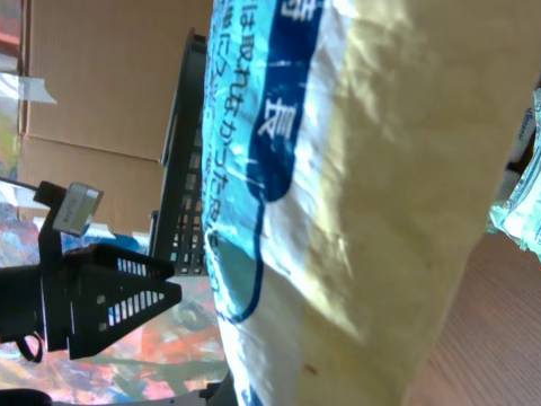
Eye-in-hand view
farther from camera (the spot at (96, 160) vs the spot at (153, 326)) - The spot at (153, 326)
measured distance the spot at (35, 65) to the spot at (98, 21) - 167 mm
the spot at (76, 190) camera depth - 312 mm
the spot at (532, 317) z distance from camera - 251 mm
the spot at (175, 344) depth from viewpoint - 1131 mm
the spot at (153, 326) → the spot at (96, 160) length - 514 mm
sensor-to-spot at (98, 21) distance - 789 mm
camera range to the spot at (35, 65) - 800 mm
